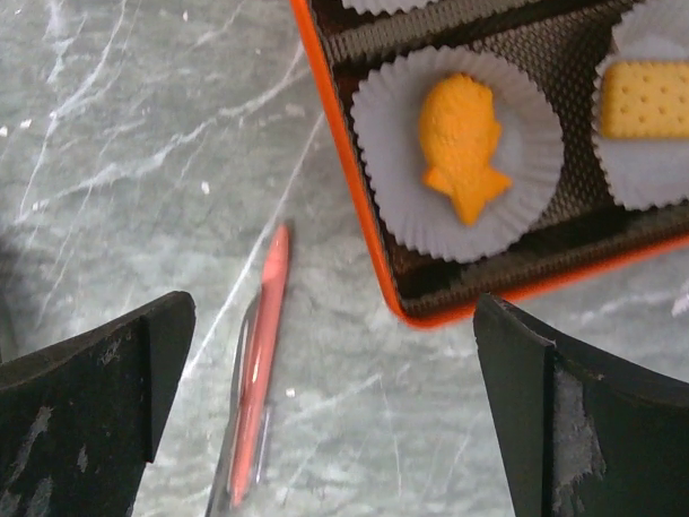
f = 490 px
Operator: How far away along the pointing direction is the orange box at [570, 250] from the gripper fingertips in centimeters? Leave out the unit.
Robot: 4.4
Operator: Does the orange box lie on the left-hand or right-hand side of the gripper?
Robot: right
